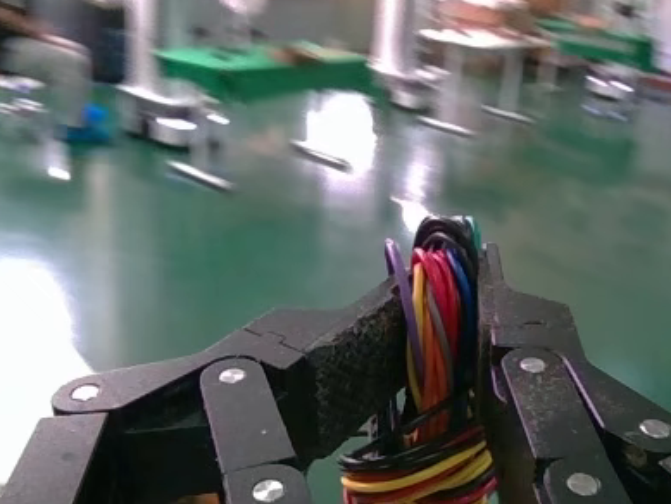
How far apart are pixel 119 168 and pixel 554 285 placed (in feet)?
8.086

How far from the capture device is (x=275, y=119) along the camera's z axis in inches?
204.61

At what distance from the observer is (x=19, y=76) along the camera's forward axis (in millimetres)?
4339

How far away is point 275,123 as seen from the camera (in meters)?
5.134

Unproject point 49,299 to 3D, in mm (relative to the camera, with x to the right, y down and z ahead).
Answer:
(-1051, 176, 2884)

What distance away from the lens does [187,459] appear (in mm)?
114

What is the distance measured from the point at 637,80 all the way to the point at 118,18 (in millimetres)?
3825

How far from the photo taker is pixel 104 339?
262.5 centimetres

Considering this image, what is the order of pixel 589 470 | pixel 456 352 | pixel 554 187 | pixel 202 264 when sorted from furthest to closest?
pixel 554 187
pixel 202 264
pixel 456 352
pixel 589 470

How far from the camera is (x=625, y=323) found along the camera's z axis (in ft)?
9.225

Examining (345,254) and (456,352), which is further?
(345,254)

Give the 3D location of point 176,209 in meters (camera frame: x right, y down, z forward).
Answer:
(-0.750, -0.202, 3.690)

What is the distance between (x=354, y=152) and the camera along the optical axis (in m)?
4.600

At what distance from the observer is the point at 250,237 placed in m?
3.420

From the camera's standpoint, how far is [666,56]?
219.66 inches

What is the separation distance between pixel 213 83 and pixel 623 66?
350.7cm

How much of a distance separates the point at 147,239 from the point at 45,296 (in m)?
0.573

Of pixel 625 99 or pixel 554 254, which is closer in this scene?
pixel 554 254

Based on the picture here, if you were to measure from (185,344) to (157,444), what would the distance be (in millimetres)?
2538

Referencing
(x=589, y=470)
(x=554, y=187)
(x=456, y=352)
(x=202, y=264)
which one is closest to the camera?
(x=589, y=470)

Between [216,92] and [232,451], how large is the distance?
3.903 m

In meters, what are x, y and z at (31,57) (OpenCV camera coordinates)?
(-1.661, -1.069, 4.304)

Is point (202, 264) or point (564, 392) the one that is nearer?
point (564, 392)
